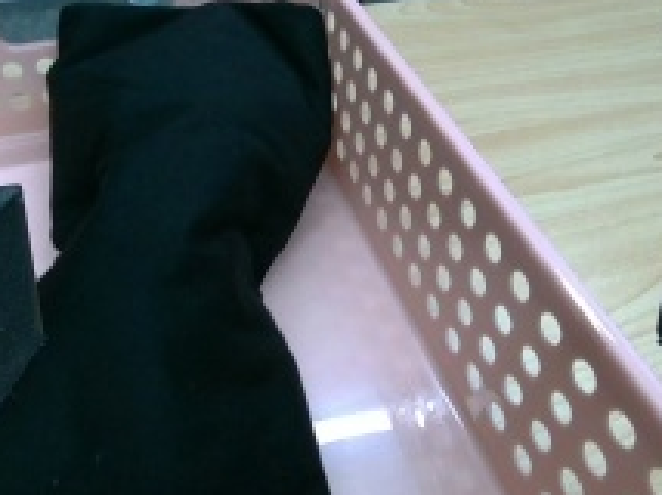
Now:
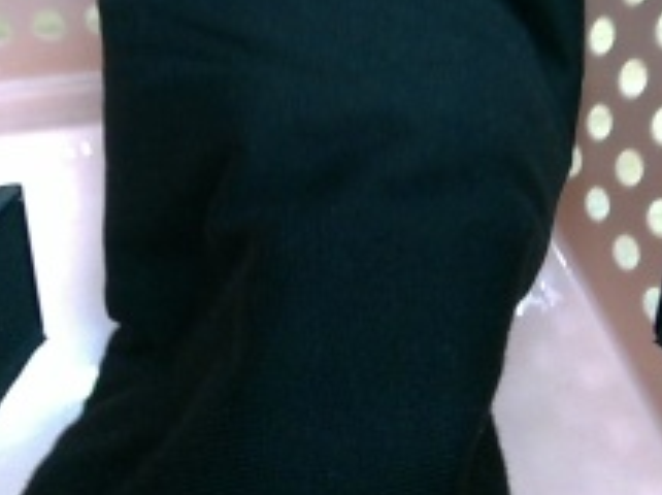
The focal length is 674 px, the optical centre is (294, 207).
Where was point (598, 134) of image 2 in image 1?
[346, 129]
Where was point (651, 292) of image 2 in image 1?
[380, 214]
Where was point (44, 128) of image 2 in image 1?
[16, 164]
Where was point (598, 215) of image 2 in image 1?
[354, 177]
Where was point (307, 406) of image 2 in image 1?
[122, 210]
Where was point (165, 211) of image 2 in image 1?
[78, 173]
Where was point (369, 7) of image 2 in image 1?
[185, 60]
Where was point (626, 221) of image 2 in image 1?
[364, 174]
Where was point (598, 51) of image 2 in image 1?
[338, 80]
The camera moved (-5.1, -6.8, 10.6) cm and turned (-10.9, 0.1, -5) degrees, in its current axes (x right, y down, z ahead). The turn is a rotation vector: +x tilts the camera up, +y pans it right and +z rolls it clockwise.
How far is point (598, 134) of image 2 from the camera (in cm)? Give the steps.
In image 1: (346, 129)
Lens distortion: small
Corrected for the turn = (346, 129) rotated by (10.9, -0.1, 5) degrees = (360, 0)
Parallax in x = 360 − 598 = -238 px
Pixels from centre = 360 − 294 = 66 px
Depth = (focal length × move right − pixels from centre × move ahead) ÷ parallax = (674 × (-5.1) − 66 × 10.6) ÷ (-238) = (-3437.4 − 699.6) ÷ (-238) = -4137 ÷ (-238) = 17.4 cm
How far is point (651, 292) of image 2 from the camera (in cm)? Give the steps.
In image 1: (380, 214)
Lens distortion: small
Corrected for the turn = (380, 214) rotated by (10.9, -0.1, 5) degrees = (385, 92)
Parallax in x = 385 − 651 = -266 px
Pixels from centre = 385 − 294 = 91 px
Depth = (focal length × move right − pixels from centre × move ahead) ÷ parallax = (674 × (-5.1) − 91 × 10.6) ÷ (-266) = (-3437.4 − 964.6) ÷ (-266) = -4402 ÷ (-266) = 16.5 cm
